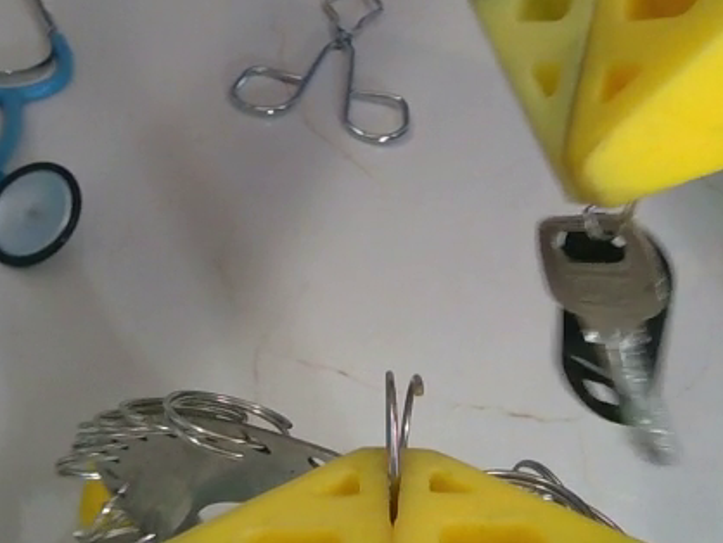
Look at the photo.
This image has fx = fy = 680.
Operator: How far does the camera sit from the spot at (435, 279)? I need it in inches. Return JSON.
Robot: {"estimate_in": 12.6}
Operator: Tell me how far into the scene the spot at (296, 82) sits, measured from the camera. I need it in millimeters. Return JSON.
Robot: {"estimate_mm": 408}
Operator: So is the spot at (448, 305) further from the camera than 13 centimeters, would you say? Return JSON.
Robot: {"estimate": true}
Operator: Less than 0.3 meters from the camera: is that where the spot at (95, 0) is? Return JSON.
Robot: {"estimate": false}
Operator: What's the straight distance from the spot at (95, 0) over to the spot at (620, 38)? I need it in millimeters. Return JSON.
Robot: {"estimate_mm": 420}
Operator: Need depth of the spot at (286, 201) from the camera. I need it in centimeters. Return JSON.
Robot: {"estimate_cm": 33.8}
